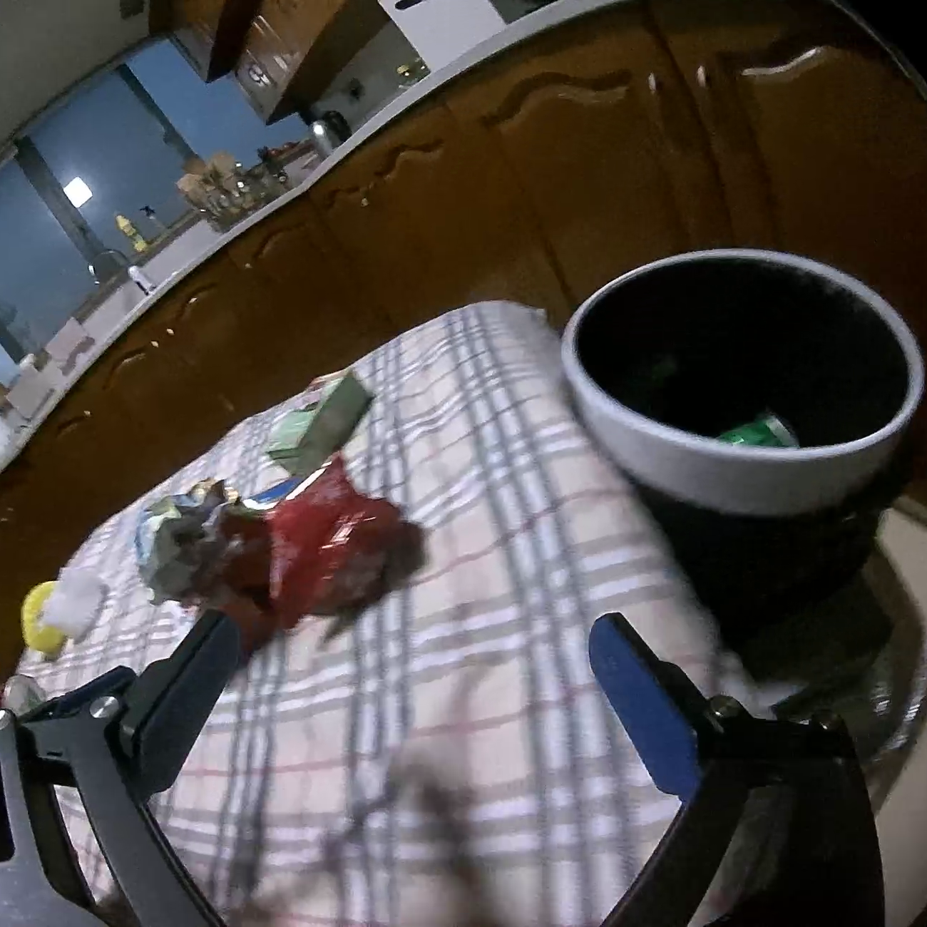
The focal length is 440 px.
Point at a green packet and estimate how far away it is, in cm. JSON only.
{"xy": [329, 421], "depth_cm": 32.0}
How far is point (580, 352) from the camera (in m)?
0.205
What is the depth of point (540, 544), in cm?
16.6
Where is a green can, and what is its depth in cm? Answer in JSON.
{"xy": [757, 431], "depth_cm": 21.8}
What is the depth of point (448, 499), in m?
0.214
